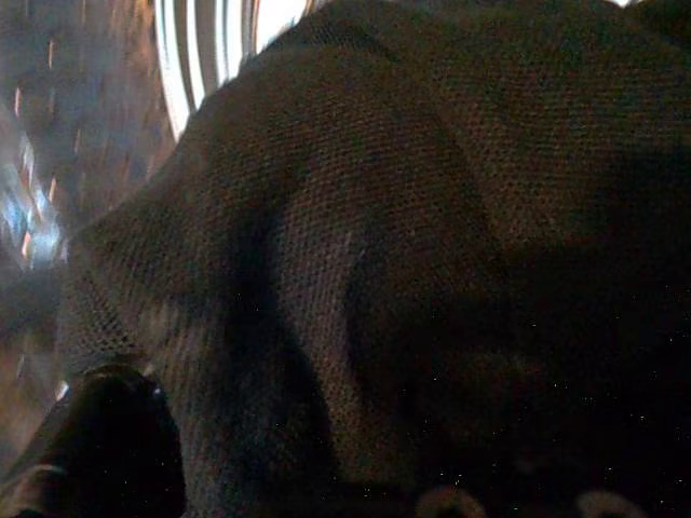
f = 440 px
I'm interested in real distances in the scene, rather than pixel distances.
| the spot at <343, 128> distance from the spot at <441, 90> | 17 millimetres |
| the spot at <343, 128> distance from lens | 64 millimetres |
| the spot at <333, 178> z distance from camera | 63 millimetres |
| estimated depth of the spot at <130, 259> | 62 millimetres |
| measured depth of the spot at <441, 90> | 67 millimetres |
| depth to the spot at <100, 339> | 64 millimetres |
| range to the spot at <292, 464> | 62 millimetres |
